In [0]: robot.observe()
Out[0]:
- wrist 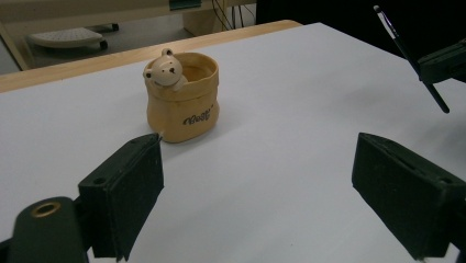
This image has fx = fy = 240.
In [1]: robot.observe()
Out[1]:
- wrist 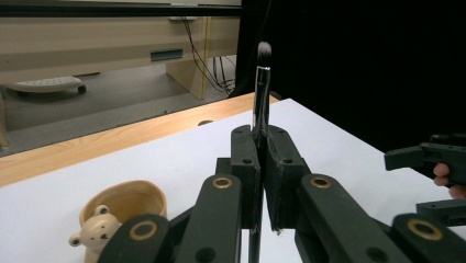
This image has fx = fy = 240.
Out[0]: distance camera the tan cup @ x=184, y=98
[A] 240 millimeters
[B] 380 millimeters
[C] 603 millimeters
[A]
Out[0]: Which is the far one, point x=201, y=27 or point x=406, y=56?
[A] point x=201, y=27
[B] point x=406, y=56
[A]
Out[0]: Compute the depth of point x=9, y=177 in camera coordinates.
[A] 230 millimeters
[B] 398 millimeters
[A]
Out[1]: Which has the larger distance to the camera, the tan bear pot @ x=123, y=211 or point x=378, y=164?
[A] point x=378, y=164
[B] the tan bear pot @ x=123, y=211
[A]
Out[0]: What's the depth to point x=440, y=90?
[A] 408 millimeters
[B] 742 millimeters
[A]
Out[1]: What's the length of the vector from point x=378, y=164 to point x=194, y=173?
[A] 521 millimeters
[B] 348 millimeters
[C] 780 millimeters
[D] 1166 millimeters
[B]
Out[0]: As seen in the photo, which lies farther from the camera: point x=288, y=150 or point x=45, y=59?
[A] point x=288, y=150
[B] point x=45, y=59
[B]
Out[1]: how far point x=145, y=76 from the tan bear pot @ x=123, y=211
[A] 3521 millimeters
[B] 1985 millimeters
[B]
